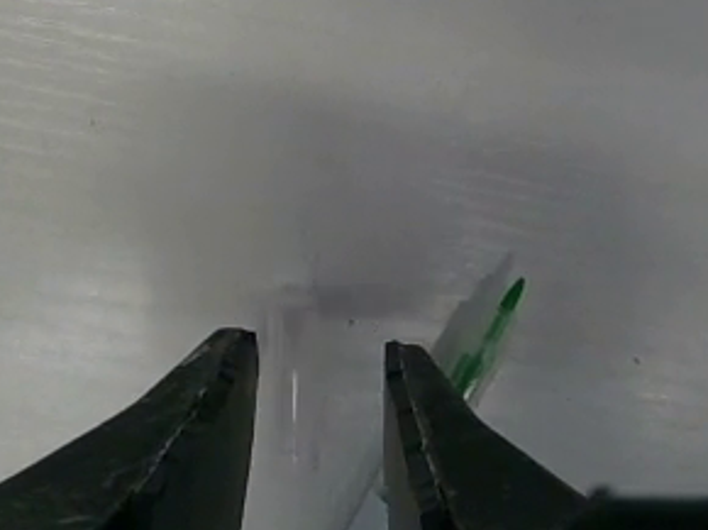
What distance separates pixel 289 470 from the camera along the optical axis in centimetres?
17.3

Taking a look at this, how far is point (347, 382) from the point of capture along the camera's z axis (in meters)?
0.167

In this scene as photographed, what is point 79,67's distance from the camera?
0.145 meters

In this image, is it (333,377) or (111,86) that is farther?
(333,377)

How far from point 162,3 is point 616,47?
0.229ft

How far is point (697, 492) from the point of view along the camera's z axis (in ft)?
0.613

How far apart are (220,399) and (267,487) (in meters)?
0.061

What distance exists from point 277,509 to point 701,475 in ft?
0.260

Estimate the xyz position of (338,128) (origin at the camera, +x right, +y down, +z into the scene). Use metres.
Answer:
(-0.003, -0.021, 0.151)

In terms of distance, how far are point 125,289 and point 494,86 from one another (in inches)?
2.68

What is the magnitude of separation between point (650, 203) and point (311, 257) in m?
0.057

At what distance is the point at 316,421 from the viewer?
0.557 ft

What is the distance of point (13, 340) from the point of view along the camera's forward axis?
161 mm

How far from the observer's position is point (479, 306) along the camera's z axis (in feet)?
0.535

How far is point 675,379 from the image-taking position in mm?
171

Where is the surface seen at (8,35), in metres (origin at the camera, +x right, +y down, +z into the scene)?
(-0.052, -0.034, 0.142)

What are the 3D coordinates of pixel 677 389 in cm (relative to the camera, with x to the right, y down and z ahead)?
(5.8, 2.2, 17.2)

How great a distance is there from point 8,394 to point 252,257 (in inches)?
1.93

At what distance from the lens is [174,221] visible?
0.507 feet
